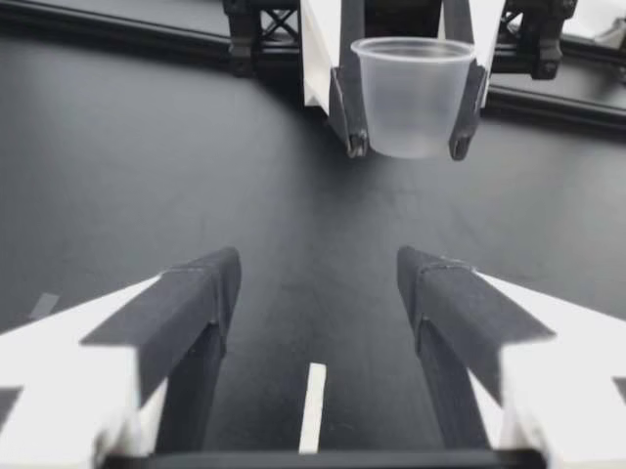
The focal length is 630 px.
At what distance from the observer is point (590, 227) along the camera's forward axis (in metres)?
0.475

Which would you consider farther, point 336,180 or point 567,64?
point 567,64

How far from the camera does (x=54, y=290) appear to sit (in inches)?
14.03

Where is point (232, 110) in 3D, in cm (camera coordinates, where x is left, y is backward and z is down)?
(8.4, -52.7, -10.2)

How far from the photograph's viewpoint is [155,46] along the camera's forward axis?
0.591m

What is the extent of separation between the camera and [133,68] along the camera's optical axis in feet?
1.830

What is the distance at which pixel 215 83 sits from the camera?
55.8 cm

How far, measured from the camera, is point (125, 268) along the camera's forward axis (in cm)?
37.7

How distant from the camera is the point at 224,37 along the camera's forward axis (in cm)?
59.0

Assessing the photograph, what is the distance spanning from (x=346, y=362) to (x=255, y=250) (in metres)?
0.100

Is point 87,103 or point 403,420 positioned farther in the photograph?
point 87,103

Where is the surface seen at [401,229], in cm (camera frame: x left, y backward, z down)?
(-4.9, -44.2, -0.1)

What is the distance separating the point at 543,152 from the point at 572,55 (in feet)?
0.783

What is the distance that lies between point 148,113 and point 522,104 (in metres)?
0.349

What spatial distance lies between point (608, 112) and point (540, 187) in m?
0.152

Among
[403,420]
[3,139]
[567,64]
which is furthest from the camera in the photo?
[567,64]

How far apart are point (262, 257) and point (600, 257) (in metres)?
0.242

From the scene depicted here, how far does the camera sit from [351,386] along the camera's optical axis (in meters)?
0.337

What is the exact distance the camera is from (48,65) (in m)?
0.540

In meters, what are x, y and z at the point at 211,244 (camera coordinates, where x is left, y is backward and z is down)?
(0.078, -0.402, 0.009)

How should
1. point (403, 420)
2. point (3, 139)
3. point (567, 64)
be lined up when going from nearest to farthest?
point (403, 420) < point (3, 139) < point (567, 64)

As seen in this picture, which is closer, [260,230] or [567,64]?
[260,230]

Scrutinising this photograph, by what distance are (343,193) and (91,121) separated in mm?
206
